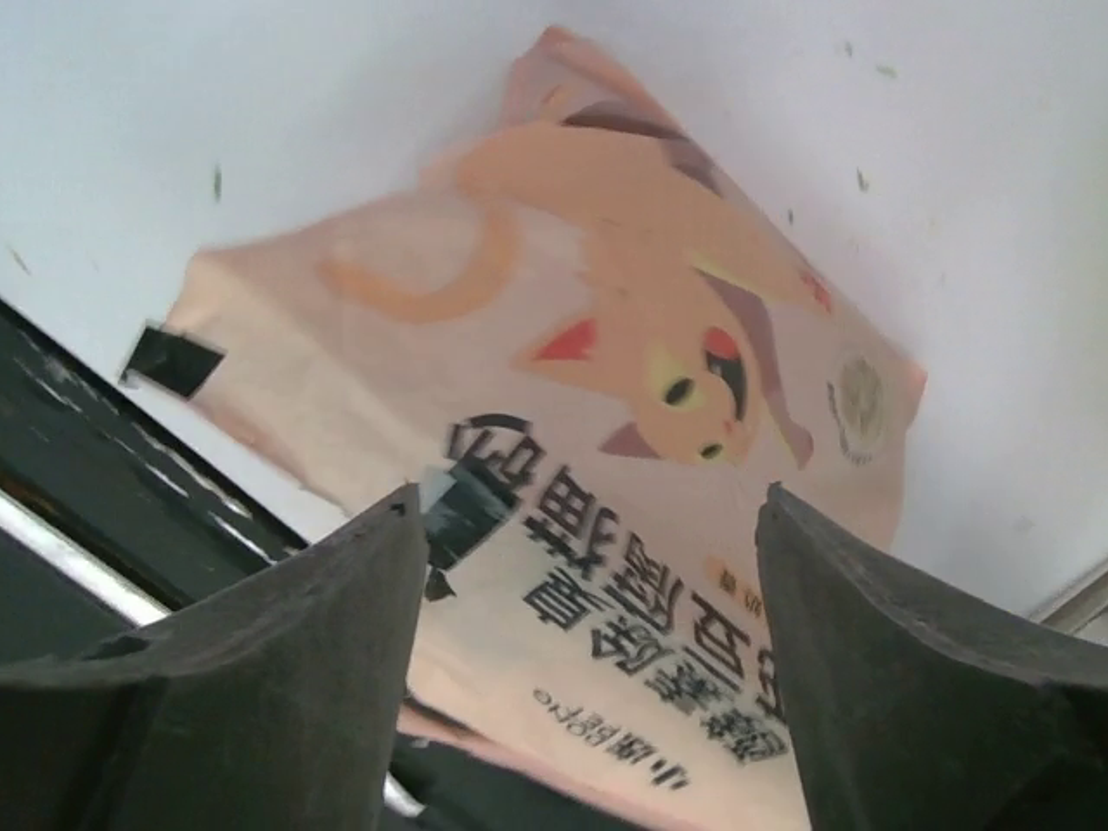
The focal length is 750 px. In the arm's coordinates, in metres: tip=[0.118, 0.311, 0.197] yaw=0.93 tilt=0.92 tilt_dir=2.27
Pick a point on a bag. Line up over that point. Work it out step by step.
Bag: pixel (547, 338)
Where the gripper would land: (529, 473)
Offset right in the picture ≈ 0.008 m
Offset up in the picture ≈ 0.040 m
Picture right, in the arm's axes = (cos(yaw), sin(yaw)) = (cos(0.93), sin(0.93)) = (0.598, 0.802)
Picture up, in the arm's axes = (-sin(yaw), cos(yaw)) = (-0.802, 0.598)
Move = offset right · picture right + offset up · picture up = 0.008 · (0.598, 0.802) + 0.040 · (-0.802, 0.598) = (-0.027, 0.030) m
New position = tip + move = (0.118, 0.311) + (-0.027, 0.030) = (0.091, 0.341) m
Length of the move = √((-0.027)² + 0.030²) = 0.040 m
Lined up before the move (within 0.02 m)? 0.040 ≥ 0.02, so no
